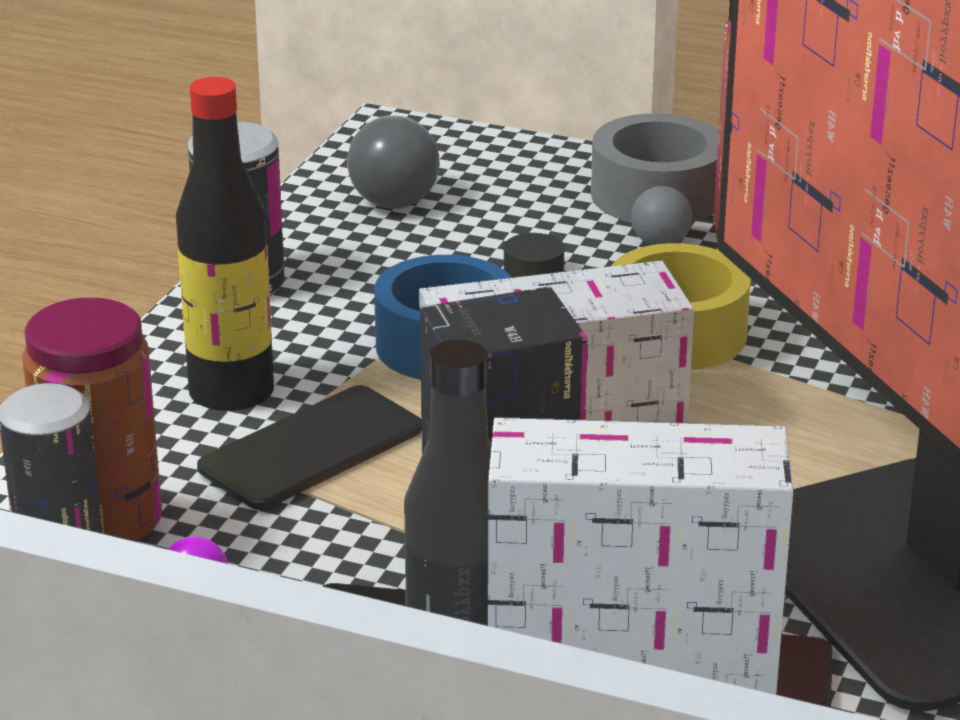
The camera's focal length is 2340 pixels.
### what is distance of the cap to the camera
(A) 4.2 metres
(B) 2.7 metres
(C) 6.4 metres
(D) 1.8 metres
(D) 1.8 metres

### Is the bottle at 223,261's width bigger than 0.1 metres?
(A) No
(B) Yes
(A) No

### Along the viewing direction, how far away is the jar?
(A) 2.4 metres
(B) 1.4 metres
(B) 1.4 metres

